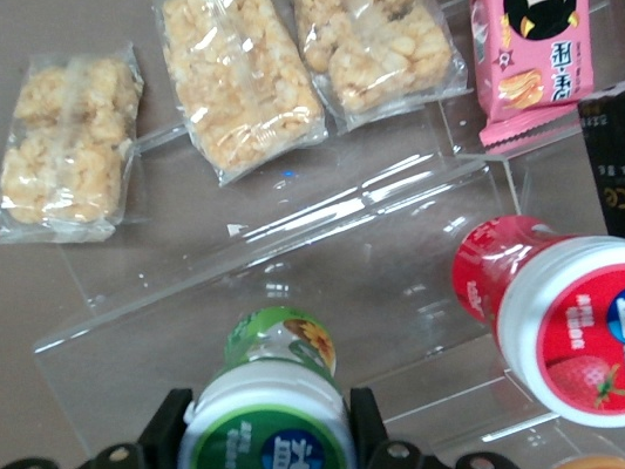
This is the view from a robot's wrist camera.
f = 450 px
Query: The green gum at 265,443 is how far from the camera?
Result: around 13 cm
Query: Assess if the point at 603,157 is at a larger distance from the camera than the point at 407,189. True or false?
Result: false
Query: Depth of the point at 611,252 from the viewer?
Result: around 12 cm
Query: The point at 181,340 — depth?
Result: around 30 cm
